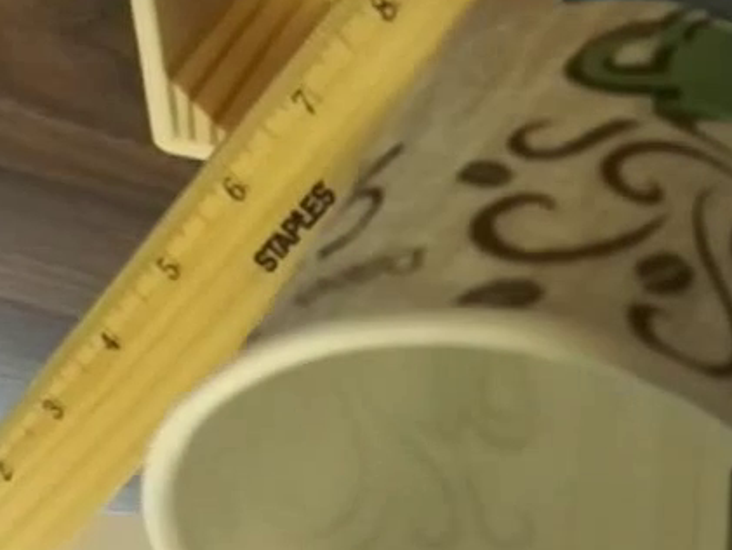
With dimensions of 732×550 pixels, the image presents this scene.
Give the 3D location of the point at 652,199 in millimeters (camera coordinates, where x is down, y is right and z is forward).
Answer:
(-10, 36, 158)

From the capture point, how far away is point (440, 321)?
14.2cm

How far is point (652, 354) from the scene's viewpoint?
0.136 metres

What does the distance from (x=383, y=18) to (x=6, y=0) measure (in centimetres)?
13.4

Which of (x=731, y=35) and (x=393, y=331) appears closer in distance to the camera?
(x=393, y=331)

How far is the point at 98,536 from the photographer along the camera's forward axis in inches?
37.46

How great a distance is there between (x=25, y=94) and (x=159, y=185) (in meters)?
0.040

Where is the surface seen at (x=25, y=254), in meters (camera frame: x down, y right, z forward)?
(-0.005, -0.099, 0.400)

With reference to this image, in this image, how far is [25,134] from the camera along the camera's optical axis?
36.7 centimetres

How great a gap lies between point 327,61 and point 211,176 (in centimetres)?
3.4

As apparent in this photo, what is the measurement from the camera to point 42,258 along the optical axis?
1.308 ft

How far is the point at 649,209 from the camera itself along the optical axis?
15.6 centimetres

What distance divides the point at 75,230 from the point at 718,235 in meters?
0.261

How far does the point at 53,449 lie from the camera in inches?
11.55

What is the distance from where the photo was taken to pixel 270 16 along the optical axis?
26.4 centimetres

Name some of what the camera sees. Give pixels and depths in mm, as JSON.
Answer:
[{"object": "ruler", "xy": [214, 275], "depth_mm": 268}]
